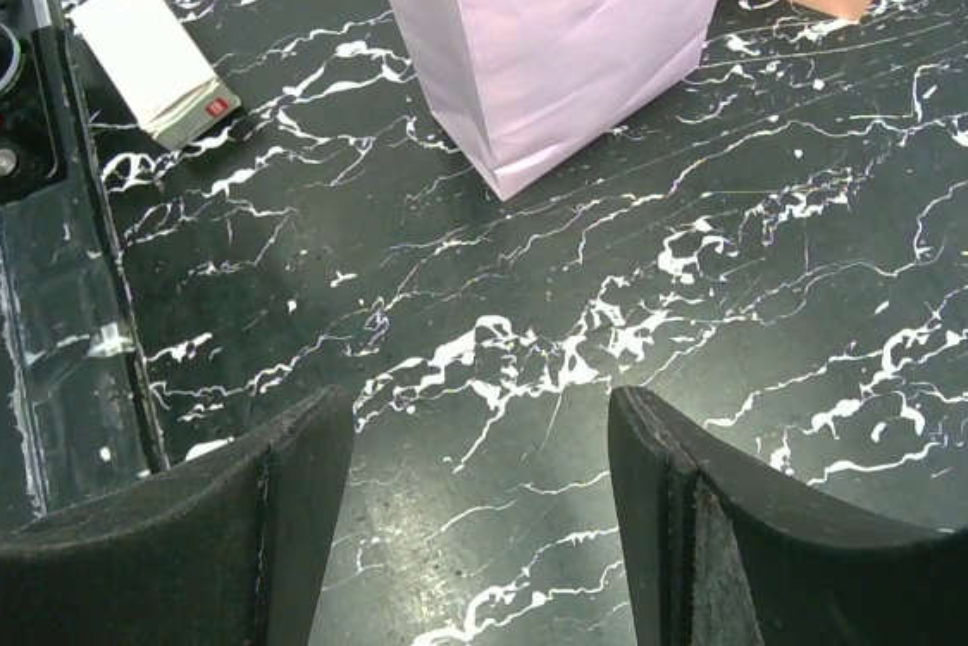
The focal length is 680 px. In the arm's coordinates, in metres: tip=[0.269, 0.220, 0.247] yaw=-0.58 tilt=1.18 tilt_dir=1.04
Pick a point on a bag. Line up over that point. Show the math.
Bag: at (545, 30)
Where the gripper would land: (540, 476)
Error right in the picture ~ 0.013 m
Error up in the picture ~ 0.163 m
Picture right, in the arm's axes = (cos(yaw), sin(yaw)) = (cos(-0.58), sin(-0.58)) = (0.836, -0.548)
Picture up, in the arm's axes = (-sin(yaw), cos(yaw)) = (0.548, 0.836)
Move = error right * picture right + error up * picture up = 0.013 * (0.836, -0.548) + 0.163 * (0.548, 0.836) = (0.100, 0.129) m
New position = tip + move = (0.269, 0.220) + (0.100, 0.129) = (0.369, 0.349) m
Distance to move = sqrt(0.100**2 + 0.129**2) = 0.163 m
Lined up already (within 0.02 m)? 0.163 >= 0.02, so no
